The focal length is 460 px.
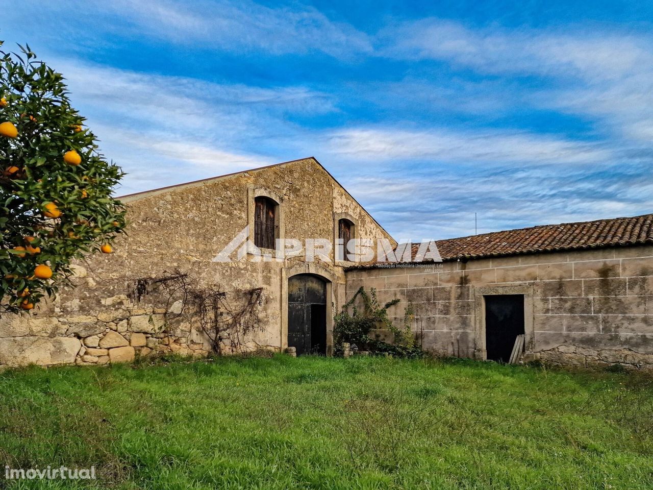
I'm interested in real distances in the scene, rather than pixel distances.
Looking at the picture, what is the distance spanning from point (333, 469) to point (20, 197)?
336cm

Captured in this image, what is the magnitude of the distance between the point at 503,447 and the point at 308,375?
175 inches

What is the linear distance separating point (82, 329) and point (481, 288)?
29.1 feet

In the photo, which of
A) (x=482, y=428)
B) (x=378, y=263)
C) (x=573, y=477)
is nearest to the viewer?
(x=573, y=477)

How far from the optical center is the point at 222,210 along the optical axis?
1076 centimetres

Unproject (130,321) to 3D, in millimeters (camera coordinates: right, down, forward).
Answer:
(-3842, 1494, 8984)

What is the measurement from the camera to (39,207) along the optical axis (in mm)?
3541

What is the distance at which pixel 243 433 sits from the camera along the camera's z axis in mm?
4746

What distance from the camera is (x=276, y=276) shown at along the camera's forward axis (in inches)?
466

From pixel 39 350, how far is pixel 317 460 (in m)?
6.02

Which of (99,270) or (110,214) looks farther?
(99,270)

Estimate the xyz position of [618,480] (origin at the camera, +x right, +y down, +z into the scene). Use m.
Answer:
(2.50, 2.01, 3.93)

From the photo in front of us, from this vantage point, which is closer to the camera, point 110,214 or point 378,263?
point 110,214

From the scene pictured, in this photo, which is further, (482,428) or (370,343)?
(370,343)

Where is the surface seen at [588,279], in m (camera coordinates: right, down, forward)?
(5.67, 0.74, 9.92)

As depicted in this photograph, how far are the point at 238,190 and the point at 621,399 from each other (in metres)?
8.67

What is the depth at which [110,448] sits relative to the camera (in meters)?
4.09

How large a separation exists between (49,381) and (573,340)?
10028 millimetres

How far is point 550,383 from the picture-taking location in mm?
8523

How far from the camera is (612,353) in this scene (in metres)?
9.48

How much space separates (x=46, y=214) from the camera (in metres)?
3.58

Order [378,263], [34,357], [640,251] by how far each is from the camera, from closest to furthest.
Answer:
[34,357]
[640,251]
[378,263]

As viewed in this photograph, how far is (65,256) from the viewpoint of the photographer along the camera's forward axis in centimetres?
366
